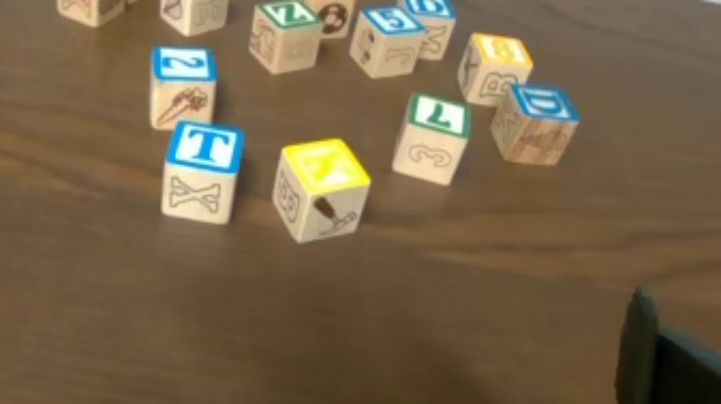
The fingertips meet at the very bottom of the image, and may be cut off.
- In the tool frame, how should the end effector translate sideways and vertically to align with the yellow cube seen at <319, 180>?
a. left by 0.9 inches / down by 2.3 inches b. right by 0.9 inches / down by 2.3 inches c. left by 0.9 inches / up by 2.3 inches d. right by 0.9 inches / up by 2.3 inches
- b
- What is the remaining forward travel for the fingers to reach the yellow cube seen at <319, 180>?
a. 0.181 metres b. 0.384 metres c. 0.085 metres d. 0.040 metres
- a
